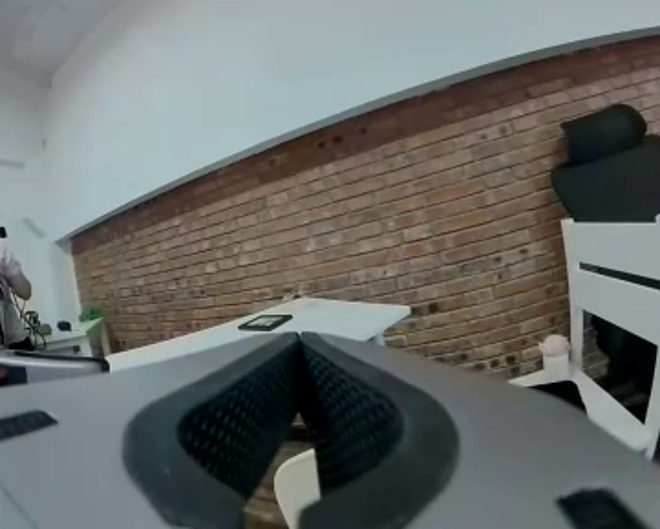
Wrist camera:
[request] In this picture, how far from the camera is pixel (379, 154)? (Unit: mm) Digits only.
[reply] 1018
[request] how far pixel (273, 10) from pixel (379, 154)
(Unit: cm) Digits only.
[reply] 82.8
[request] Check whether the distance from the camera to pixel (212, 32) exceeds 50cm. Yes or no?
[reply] Yes
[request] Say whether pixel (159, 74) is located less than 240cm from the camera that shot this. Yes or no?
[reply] Yes
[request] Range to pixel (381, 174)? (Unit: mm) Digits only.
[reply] 1031
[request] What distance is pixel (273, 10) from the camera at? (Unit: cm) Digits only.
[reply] 87.7
